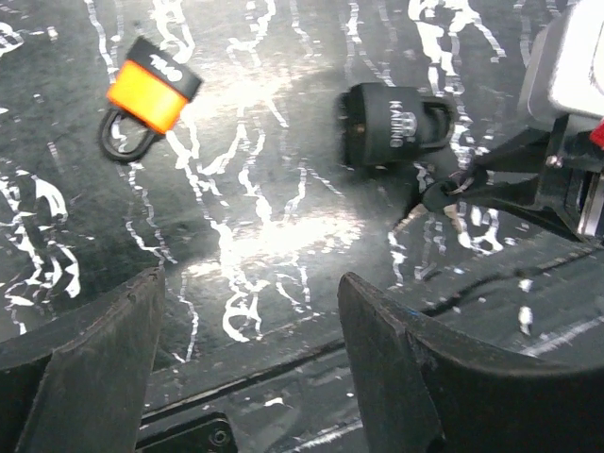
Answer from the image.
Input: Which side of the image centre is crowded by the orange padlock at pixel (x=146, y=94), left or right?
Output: Left
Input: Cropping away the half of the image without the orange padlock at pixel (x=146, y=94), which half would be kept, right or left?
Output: Left
